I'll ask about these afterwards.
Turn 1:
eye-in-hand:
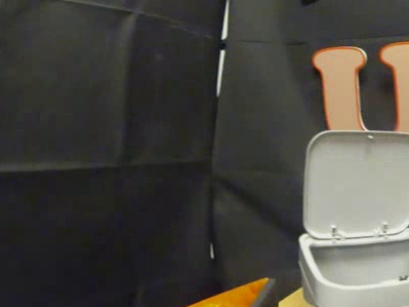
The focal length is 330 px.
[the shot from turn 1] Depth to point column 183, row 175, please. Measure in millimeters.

984 millimeters

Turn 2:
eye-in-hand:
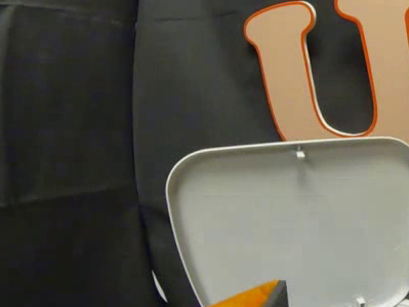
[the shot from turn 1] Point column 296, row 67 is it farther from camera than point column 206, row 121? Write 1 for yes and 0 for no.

0

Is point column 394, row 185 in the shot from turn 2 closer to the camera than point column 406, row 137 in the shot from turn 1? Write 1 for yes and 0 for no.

1

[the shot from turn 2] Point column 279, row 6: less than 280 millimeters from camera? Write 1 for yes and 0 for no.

0

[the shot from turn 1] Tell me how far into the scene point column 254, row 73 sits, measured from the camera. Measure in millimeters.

968 millimeters

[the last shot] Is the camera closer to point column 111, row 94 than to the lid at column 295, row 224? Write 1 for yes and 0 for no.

0

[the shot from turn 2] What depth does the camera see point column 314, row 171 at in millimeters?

245 millimeters

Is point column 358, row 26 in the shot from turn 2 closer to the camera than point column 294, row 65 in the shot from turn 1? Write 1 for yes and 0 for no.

1

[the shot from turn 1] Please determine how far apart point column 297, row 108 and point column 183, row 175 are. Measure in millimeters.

403 millimeters

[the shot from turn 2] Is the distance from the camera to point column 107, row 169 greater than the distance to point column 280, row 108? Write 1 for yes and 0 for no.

1

